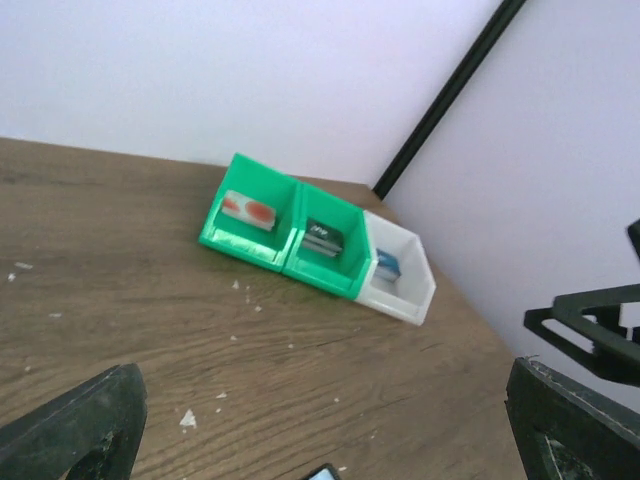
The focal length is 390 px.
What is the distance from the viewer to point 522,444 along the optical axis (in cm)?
8.8

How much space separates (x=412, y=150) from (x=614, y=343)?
0.784 metres

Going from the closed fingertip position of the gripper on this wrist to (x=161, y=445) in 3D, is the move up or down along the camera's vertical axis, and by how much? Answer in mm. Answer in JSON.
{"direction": "down", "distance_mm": 144}

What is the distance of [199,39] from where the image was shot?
559 millimetres

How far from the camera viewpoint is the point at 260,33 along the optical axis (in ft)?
1.954

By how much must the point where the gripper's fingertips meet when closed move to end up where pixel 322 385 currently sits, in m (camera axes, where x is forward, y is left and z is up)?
(0.381, 0.002, -0.138)

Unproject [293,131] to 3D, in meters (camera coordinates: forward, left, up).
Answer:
(0.767, 0.060, 0.219)

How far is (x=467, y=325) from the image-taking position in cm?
74.1

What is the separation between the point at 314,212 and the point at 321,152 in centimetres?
20.9

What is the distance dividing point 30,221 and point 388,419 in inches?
19.15

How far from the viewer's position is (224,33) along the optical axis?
57.0cm

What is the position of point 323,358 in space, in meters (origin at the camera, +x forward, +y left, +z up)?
(0.508, 0.001, -0.149)

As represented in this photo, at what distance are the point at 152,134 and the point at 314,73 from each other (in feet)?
0.972

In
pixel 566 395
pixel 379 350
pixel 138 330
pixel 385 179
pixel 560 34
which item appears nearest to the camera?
pixel 566 395

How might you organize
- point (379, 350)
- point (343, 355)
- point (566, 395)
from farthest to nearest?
point (379, 350)
point (343, 355)
point (566, 395)

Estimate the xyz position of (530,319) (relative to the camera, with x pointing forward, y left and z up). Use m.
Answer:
(0.333, -0.177, -0.065)

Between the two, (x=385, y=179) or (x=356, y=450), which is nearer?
(x=356, y=450)

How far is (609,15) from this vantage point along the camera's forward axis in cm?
67.4

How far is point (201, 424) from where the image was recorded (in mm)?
373

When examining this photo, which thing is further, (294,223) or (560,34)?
(560,34)

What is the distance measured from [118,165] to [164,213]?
0.118 meters

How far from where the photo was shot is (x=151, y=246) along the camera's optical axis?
507 millimetres

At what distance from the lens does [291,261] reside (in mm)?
553

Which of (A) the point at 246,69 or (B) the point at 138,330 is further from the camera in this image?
(A) the point at 246,69

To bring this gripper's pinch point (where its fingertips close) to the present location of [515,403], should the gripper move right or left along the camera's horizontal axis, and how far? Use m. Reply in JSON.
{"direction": "right", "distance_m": 0.044}

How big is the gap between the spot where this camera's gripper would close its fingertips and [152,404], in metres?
0.335
